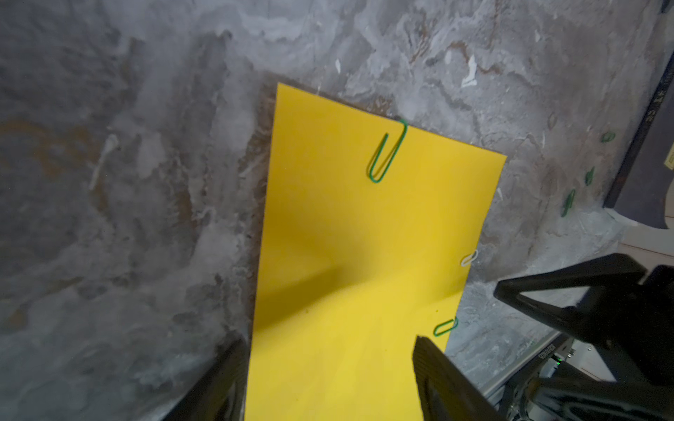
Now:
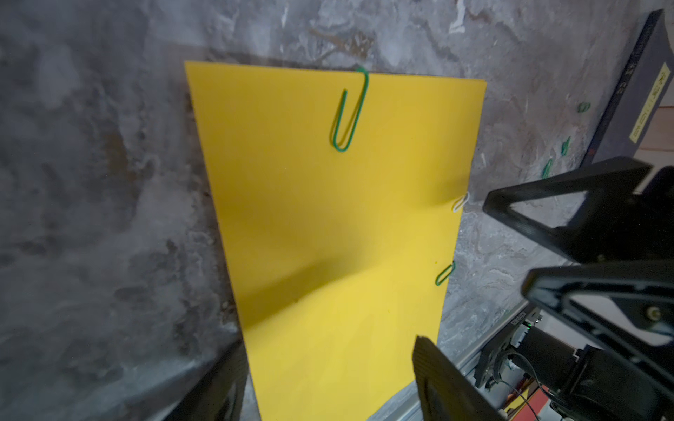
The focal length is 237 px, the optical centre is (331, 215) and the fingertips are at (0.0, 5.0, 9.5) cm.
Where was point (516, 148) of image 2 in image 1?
[535, 181]
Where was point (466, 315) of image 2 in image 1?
[487, 346]
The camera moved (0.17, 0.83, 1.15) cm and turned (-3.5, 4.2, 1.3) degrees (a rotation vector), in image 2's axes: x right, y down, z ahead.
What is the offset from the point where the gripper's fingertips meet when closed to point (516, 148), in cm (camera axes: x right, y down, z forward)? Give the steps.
Same point in image 1: (535, 181)
Lens distortion: small, but non-square pixels can throw off triangulation
Depth by eye: about 17.8 cm
Right of the camera: about 14.0 cm
Down from the camera: about -4.7 cm
Offset = (right, down, depth) - fingertips = (14.0, -4.7, 17.8) - (0.0, 5.0, 9.5) = (14.0, -9.7, 8.3) cm
Between the fingers? no
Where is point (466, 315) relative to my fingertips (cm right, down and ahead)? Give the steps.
Same point in image 1: (487, 346)
Lens distortion: small
Corrected for the turn = (487, 346) rotated by (3.5, -4.2, -1.3) degrees = (462, 319)
Shift in x = 462 - 466 = -4 px, too small to triangulate
Depth by eye: about 23.1 cm
Right of the camera: about 13.3 cm
Down from the camera: about 9.2 cm
Offset = (right, down, depth) - fingertips = (13.3, 9.2, 23.1) - (0.0, 5.0, 9.5) = (13.3, 4.2, 13.6) cm
Between the fingers? no
